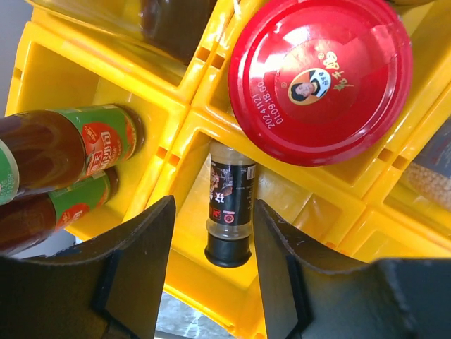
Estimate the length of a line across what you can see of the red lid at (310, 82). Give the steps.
Actual size ≈ 6.5 cm
Endpoints: (229, 82), (410, 82)
Apparent size = 410 - 229 = 181 px
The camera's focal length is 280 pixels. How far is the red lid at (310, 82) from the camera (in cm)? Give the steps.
Distance from the camera = focal length × actual size / apparent size = 280 × 6.5 / 181 = 10.1 cm
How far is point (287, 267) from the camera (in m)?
0.068
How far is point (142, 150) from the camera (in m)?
0.264
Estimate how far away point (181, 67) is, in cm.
21.8
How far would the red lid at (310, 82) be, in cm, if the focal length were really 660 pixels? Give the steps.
Distance from the camera = focal length × actual size / apparent size = 660 × 6.5 / 181 = 23.7 cm
